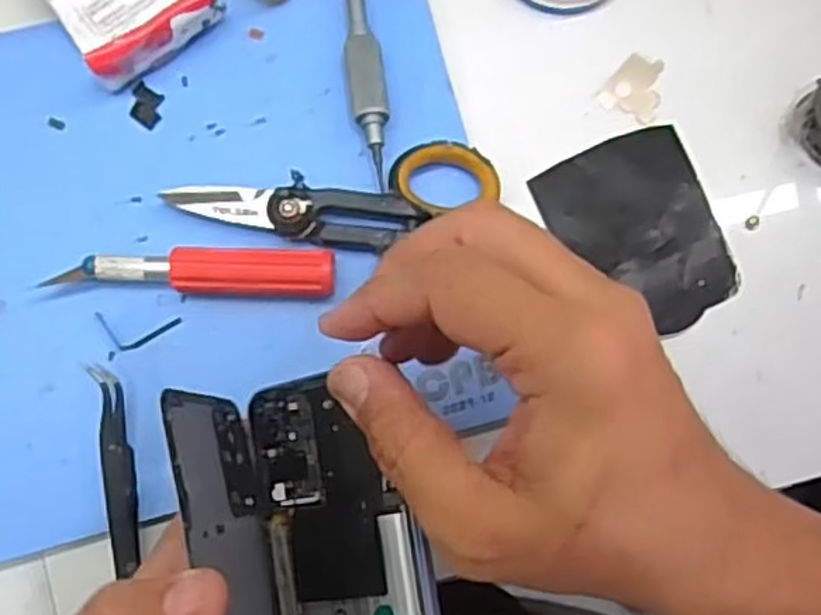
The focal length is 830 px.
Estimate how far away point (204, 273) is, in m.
0.339
